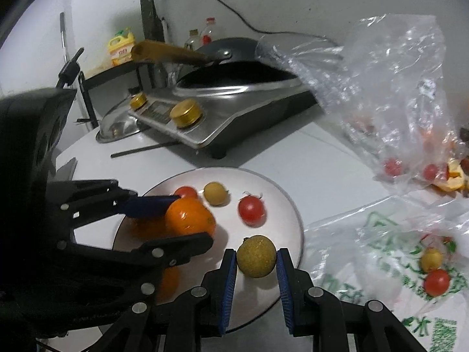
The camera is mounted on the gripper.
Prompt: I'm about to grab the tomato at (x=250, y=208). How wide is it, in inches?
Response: 1.0 in.

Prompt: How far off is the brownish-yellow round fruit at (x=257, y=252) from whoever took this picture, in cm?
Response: 11.4 cm.

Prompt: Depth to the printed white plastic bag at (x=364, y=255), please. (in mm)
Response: 167 mm.

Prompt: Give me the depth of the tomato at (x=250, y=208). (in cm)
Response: 18.3 cm.

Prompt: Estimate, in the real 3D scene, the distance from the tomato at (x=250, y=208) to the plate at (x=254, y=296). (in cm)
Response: 7.9 cm.

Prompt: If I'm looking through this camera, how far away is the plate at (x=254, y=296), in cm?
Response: 13.7 cm.

